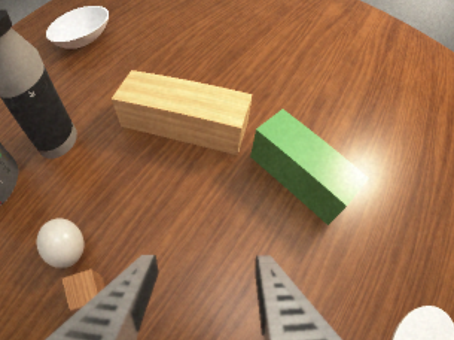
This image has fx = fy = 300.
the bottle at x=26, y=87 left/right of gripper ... Left
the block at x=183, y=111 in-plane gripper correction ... 4 cm to the left, 4 cm up
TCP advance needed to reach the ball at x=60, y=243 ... 9 cm
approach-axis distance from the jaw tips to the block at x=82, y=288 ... 7 cm
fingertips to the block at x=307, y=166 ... 17 cm
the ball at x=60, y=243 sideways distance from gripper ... 13 cm to the left
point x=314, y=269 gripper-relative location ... 8 cm to the right, 9 cm down, 12 cm forward
